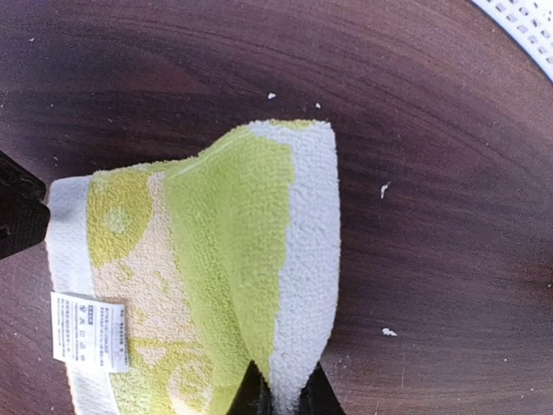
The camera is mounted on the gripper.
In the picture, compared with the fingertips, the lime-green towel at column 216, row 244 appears higher.
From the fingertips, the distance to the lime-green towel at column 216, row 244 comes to 5 centimetres.
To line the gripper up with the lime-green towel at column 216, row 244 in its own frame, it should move 2 centimetres to the left and 4 centimetres up.
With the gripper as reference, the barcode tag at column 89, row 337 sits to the left.
